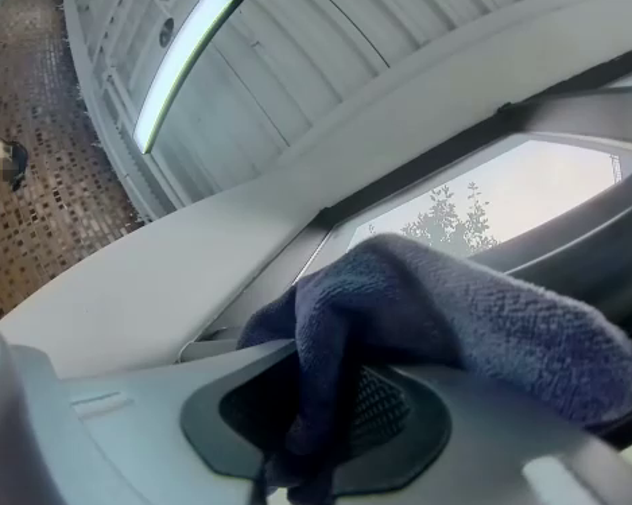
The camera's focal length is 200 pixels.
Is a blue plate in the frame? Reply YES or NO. NO
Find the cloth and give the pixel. x=468, y=315
